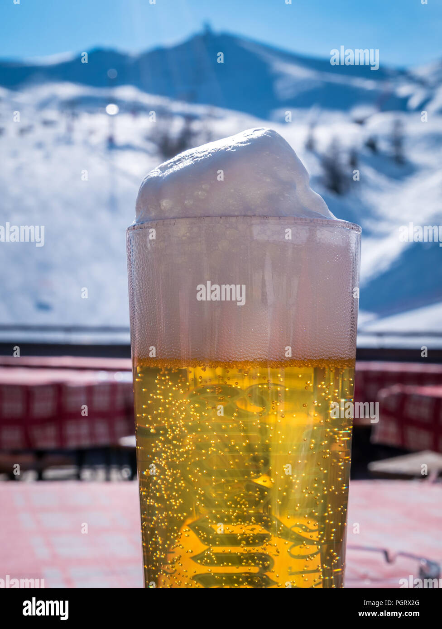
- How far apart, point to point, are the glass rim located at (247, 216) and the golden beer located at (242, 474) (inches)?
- ~3.4 in
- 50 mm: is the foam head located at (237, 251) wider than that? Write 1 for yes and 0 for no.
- 1
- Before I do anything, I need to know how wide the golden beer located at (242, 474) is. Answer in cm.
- ~7.2 cm
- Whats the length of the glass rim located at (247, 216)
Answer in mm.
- ~80 mm
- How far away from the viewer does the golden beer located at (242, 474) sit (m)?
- ~0.320 m
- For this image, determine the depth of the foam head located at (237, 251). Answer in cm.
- ~31.8 cm
